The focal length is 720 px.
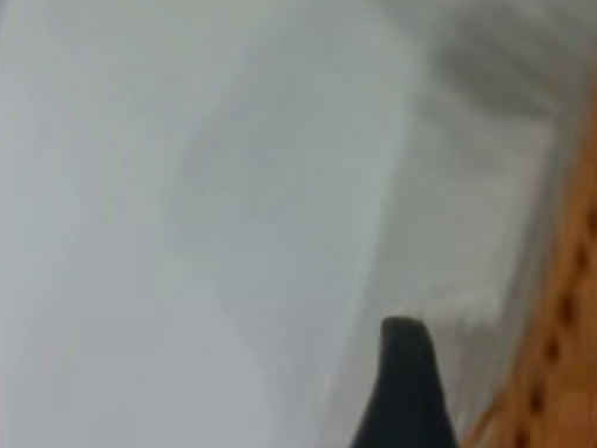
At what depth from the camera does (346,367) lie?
0.891 ft

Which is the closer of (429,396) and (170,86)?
(429,396)

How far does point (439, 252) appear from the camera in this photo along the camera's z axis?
259 mm

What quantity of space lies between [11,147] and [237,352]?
157 mm

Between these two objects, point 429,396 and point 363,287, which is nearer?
point 429,396

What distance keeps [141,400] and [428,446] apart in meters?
0.239

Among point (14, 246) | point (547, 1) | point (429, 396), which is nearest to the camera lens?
point (429, 396)

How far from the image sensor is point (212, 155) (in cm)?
30.4

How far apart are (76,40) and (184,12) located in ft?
0.197

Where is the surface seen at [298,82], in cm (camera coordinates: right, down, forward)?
(0.0, -5.7, 29.0)

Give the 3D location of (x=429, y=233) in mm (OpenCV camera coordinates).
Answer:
(48, 4, 262)

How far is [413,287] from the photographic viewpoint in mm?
261

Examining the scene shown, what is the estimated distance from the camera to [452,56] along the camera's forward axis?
0.261 meters

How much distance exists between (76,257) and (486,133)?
19.0 centimetres

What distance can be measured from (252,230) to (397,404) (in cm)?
19.8

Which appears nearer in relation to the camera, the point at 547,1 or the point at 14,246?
the point at 547,1

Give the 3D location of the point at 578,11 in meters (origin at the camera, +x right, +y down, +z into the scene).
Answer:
(0.096, -0.073, 0.244)

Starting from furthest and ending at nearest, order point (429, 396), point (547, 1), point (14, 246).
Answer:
point (14, 246), point (547, 1), point (429, 396)

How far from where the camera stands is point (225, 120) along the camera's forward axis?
303 millimetres

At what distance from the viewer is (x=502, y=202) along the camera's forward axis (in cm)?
25.2

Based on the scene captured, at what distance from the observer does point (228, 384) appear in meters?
0.294

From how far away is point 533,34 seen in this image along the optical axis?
249 millimetres

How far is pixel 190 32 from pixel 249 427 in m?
0.169
